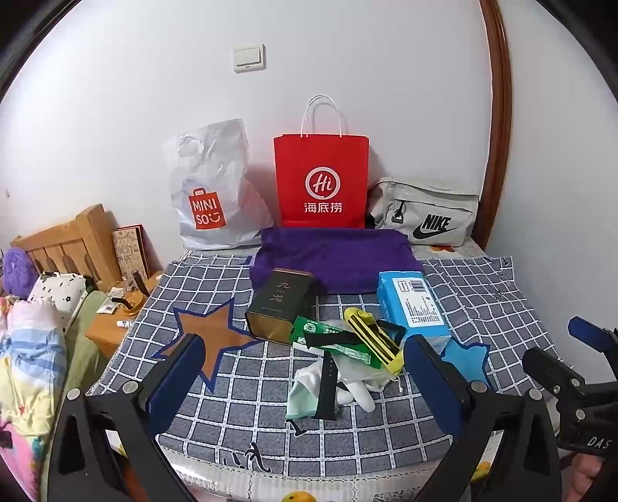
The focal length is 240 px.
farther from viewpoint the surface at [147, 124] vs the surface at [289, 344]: The surface at [147, 124]
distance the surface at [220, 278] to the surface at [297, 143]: 35.9 centimeters
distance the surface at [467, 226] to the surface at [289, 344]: 60.3 centimeters
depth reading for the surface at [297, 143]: 50.3 centimeters
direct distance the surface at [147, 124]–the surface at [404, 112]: 79.7 centimeters
